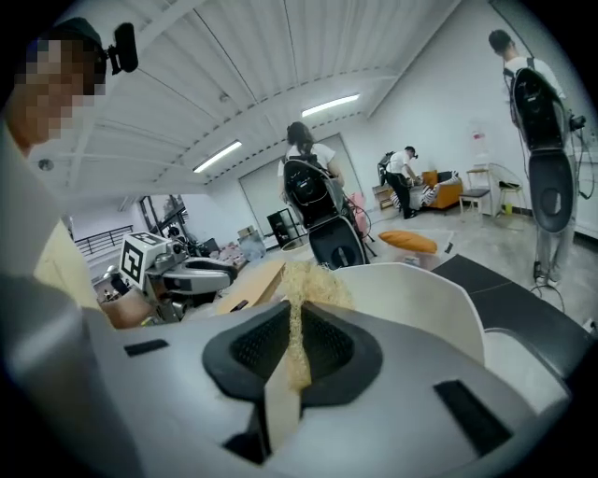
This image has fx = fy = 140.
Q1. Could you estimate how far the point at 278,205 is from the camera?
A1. 4.60 m.

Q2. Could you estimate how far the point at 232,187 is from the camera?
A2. 4.43 m.

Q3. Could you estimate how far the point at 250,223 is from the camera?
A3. 4.73 m.

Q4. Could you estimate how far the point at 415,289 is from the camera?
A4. 0.19 m.

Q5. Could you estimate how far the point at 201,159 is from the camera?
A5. 2.74 m.

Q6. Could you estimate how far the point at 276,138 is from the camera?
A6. 3.57 m.

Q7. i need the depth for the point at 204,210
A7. 4.67 m.

